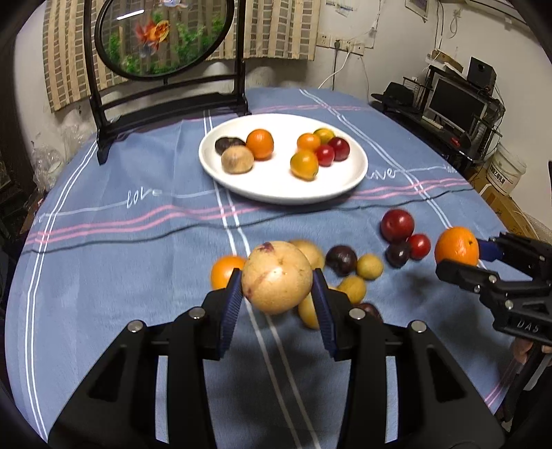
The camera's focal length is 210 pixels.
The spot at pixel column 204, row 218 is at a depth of 23.2 centimeters.
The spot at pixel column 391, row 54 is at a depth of 94.5 centimeters.
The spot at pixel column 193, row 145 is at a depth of 34.7 centimeters.
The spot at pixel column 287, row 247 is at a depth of 11.5 centimeters.
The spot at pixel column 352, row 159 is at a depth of 32.2 centimeters.
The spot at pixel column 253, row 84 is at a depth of 97.2 centimeters.
